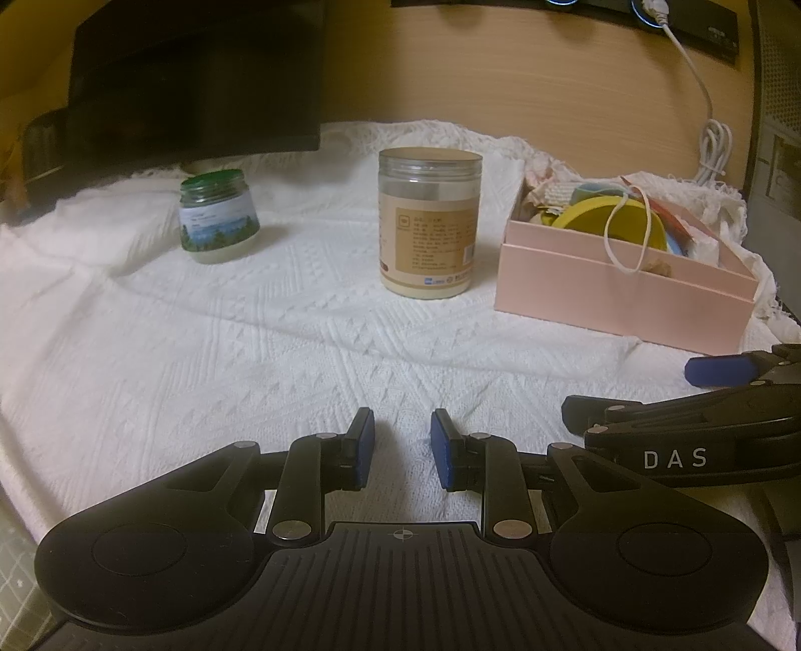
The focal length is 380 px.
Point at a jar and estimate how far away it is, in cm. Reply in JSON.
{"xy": [429, 188], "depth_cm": 23.4}
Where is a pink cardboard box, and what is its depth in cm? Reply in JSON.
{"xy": [554, 274], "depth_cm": 22.8}
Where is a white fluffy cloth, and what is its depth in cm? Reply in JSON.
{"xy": [140, 358], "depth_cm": 21.6}
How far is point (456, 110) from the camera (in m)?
0.432
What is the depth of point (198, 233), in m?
0.296
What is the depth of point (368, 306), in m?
0.268
